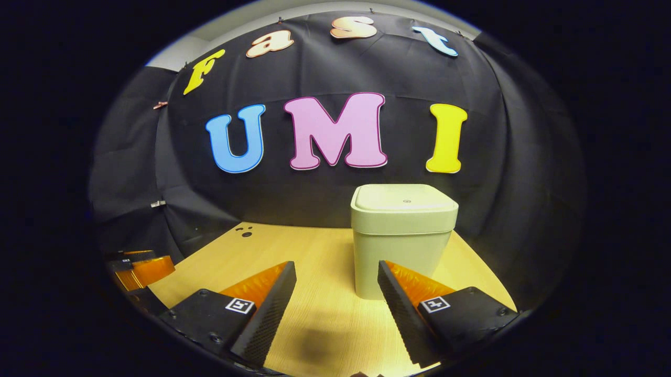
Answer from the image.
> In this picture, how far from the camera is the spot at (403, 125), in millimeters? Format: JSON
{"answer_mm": 505}
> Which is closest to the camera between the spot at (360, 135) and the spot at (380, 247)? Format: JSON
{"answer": "spot at (380, 247)"}
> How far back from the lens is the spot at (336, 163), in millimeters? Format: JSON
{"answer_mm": 598}
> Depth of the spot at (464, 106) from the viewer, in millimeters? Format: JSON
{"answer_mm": 413}
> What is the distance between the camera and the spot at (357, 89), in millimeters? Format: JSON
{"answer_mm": 472}
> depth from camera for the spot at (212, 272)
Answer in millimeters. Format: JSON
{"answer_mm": 425}
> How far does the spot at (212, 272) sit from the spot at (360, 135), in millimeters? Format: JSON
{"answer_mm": 774}
